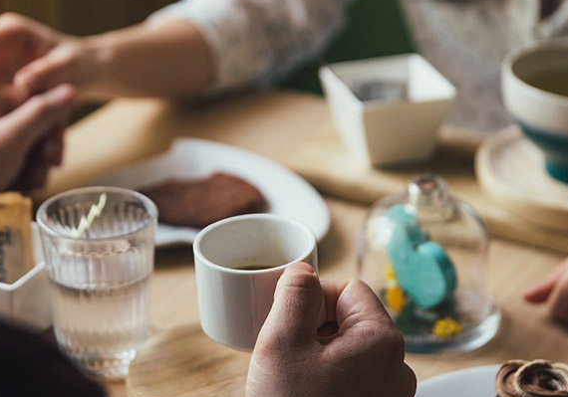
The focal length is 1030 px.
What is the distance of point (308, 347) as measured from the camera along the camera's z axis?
74 centimetres

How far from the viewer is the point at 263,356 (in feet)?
2.41

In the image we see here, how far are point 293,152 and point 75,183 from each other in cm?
29

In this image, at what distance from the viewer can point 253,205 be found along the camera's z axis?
3.90ft

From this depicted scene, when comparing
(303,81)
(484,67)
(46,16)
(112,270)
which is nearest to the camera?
(112,270)

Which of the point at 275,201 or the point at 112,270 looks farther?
the point at 275,201

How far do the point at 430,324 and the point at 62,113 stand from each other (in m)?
0.54

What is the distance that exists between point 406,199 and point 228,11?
56 cm

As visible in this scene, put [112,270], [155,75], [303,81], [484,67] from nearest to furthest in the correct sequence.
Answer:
[112,270]
[155,75]
[484,67]
[303,81]

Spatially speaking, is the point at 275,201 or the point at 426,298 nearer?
the point at 426,298

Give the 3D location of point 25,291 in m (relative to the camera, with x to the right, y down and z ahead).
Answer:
(-0.24, 0.09, 0.95)

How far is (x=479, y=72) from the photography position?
1.77m

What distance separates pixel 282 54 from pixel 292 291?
89 cm

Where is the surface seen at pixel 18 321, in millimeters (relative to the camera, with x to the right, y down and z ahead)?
(-246, 115, 952)

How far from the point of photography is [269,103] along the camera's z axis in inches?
60.0

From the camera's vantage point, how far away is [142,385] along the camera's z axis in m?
0.88

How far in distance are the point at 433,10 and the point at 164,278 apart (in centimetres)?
83

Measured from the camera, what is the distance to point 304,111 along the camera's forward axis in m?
1.50

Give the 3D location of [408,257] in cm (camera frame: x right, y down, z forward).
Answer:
(12, 6, 101)

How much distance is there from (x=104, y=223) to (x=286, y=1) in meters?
0.68

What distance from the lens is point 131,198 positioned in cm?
101

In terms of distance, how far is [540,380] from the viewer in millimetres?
843
